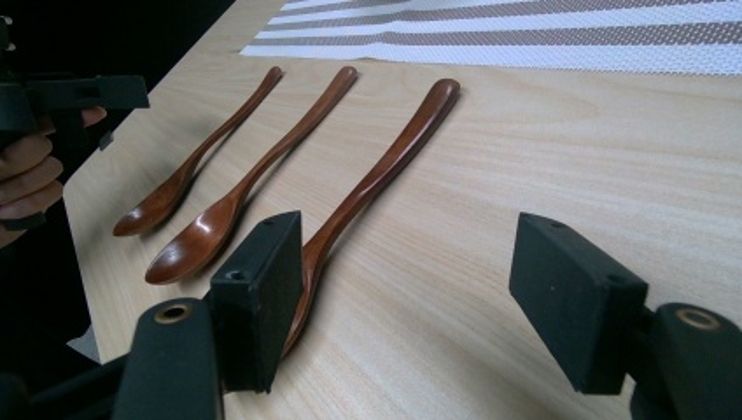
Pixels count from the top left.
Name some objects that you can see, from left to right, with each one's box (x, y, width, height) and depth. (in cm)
brown wooden spoon: [112, 66, 172, 170]; 28.9 cm
brown wooden spoon: [145, 66, 212, 219]; 22.1 cm
striped placemat: [242, 0, 500, 75]; 14.1 cm
brown wooden spoon: [284, 79, 176, 276]; 18.7 cm

